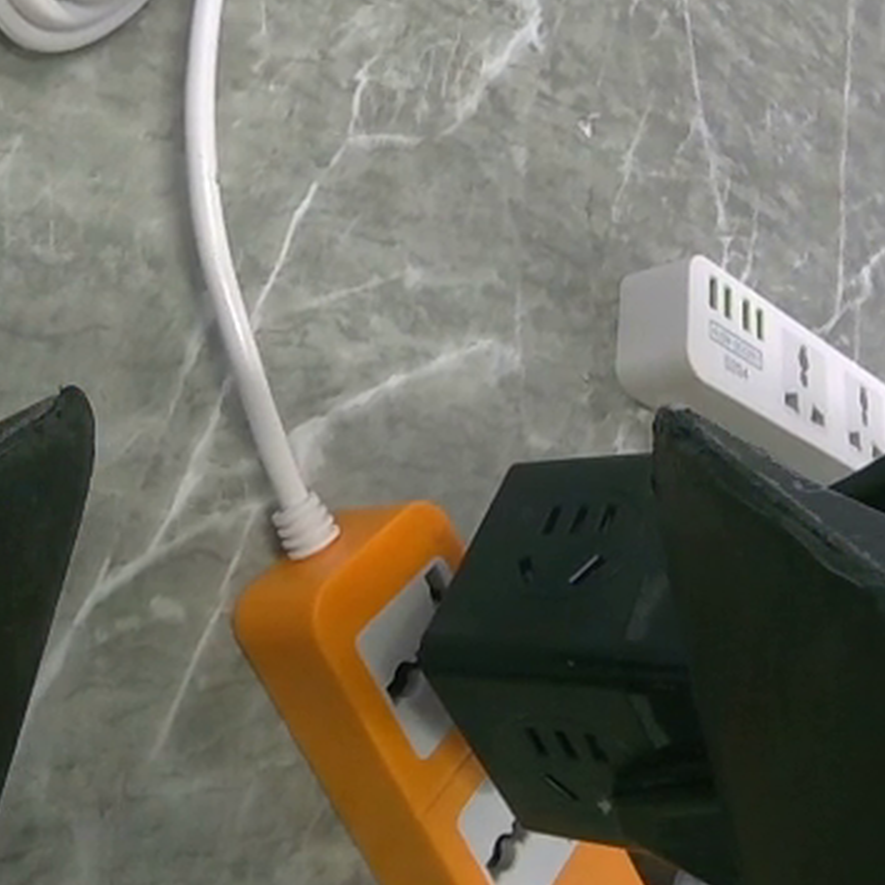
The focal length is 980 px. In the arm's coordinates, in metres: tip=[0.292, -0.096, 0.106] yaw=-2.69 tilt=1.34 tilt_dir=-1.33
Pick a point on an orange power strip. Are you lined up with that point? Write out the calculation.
Orange power strip: at (401, 798)
Where the gripper would land, going straight down: (92, 503)
Error right in the image ~ 0.068 m
Error up in the image ~ -0.060 m
Image right, in the arm's axes = (cos(yaw), sin(yaw)) = (cos(-2.69), sin(-2.69)) = (-0.900, -0.436)
Image up, in the arm's axes = (-sin(yaw), cos(yaw)) = (0.436, -0.900)
Move = error right * image right + error up * image up = 0.068 * (-0.900, -0.436) + (-0.060) * (0.436, -0.900) = (-0.087, 0.024) m
Goal = tip + move = (0.292, -0.096) + (-0.087, 0.024) = (0.205, -0.072) m
Length of the move = sqrt((-0.087)**2 + 0.024**2) = 0.090 m
Lined up (within 0.02 m)? 0.090 >= 0.02, so no
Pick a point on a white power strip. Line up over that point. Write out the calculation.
White power strip: at (706, 348)
Where the gripper would land, going straight down: (92, 503)
Error right in the image ~ 0.198 m
Error up in the image ~ 0.075 m
Image right, in the arm's axes = (cos(yaw), sin(yaw)) = (cos(-2.69), sin(-2.69)) = (-0.900, -0.436)
Image up, in the arm's axes = (-sin(yaw), cos(yaw)) = (0.436, -0.900)
Move = error right * image right + error up * image up = 0.198 * (-0.900, -0.436) + 0.075 * (0.436, -0.900) = (-0.146, -0.154) m
Goal = tip + move = (0.292, -0.096) + (-0.146, -0.154) = (0.146, -0.250) m
Length of the move = sqrt((-0.146)**2 + (-0.154)**2) = 0.212 m
Already lined up (within 0.02 m)? 0.212 >= 0.02, so no
